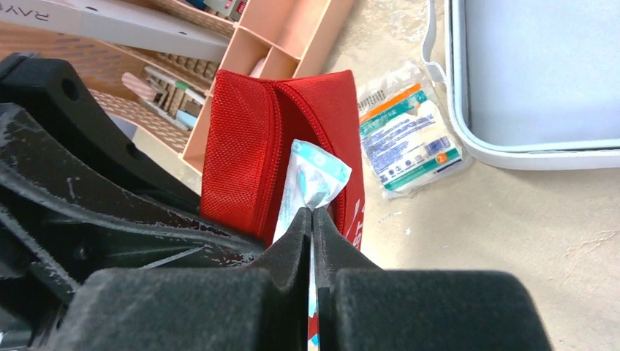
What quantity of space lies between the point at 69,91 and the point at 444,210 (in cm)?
30.2

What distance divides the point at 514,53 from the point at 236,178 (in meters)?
0.287

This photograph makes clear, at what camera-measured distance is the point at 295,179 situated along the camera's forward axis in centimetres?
14.5

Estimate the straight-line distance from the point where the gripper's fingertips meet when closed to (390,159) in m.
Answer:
0.199

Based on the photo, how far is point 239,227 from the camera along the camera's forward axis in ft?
0.490

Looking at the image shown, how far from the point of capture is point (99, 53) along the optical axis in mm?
463

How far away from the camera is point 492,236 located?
0.962ft

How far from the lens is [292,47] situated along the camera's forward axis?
1.252 ft

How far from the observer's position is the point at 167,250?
141 mm

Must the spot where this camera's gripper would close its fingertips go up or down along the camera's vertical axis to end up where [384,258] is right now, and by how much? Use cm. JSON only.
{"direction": "down", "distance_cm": 6.8}

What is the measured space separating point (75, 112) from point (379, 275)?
12.7 centimetres

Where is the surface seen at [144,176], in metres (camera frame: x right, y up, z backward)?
(-0.073, 0.002, -0.134)

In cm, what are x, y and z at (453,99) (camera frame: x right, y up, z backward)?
(10.5, 6.2, -24.1)

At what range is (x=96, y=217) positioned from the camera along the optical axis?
0.108m

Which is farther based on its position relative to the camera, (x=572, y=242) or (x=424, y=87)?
(x=424, y=87)

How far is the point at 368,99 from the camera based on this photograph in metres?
0.349

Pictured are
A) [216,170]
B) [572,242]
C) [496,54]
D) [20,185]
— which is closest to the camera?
[20,185]

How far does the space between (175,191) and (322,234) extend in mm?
77

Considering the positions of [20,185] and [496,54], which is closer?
[20,185]

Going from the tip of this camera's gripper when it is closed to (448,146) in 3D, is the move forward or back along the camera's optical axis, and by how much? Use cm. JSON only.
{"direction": "forward", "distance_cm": 15.3}

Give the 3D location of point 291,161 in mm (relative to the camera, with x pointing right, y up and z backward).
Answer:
(-11, 9, -145)

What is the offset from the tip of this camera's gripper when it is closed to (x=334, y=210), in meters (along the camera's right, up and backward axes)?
(0.011, 0.001, -0.007)

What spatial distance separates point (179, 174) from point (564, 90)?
1.614 ft

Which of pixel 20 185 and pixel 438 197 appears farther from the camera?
pixel 438 197

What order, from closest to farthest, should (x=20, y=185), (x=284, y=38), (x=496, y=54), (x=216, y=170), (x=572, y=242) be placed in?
(x=20, y=185) < (x=216, y=170) < (x=572, y=242) < (x=496, y=54) < (x=284, y=38)

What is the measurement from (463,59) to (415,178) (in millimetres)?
115

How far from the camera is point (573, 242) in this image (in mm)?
265
